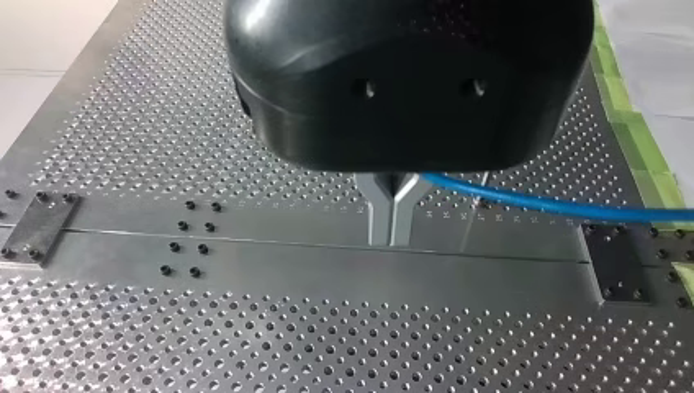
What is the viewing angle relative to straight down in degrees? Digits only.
42
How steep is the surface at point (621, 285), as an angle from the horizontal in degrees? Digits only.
3
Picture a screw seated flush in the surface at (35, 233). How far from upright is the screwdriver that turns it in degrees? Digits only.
2
